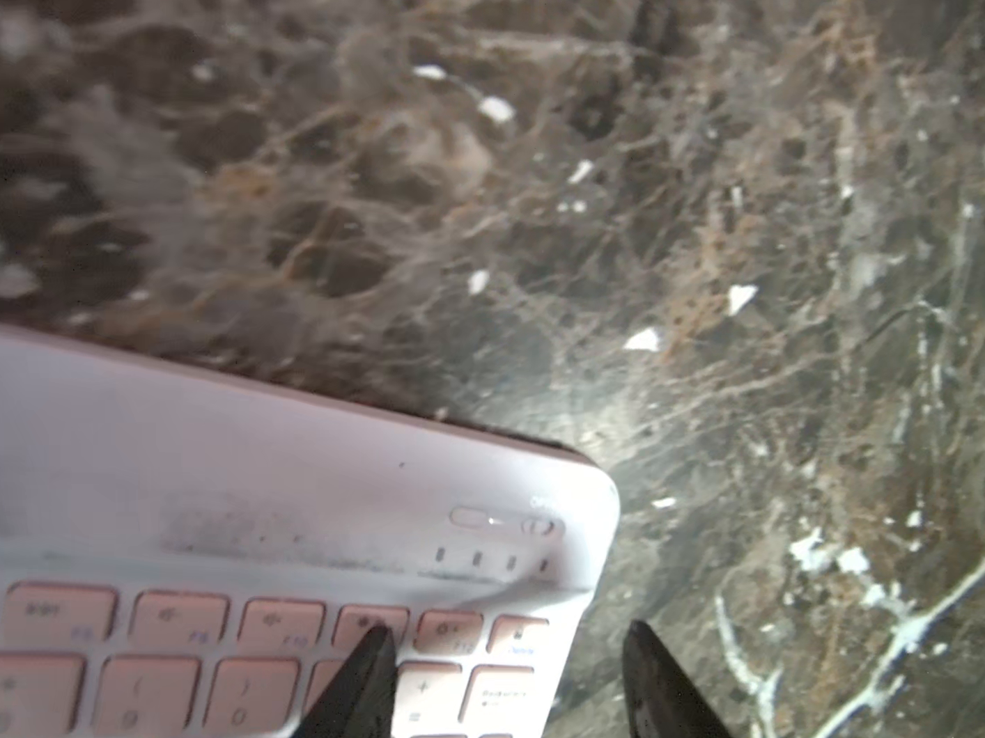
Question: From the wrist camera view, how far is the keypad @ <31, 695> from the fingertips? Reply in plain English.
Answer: Straight-line range from the fingertips to the keypad @ <31, 695>: 8.0 cm.

